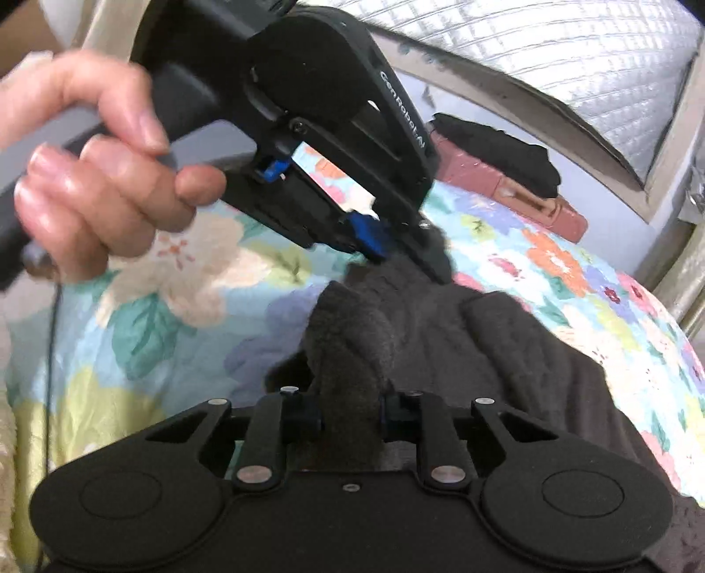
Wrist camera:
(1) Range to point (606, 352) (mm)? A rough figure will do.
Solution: 341
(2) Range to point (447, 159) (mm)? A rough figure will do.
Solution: 621
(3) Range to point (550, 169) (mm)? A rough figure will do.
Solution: 659
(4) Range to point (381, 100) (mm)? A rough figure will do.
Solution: 103
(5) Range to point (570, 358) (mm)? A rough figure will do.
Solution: 274
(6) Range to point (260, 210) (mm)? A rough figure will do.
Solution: 176
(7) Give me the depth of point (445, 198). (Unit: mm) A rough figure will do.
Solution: 519
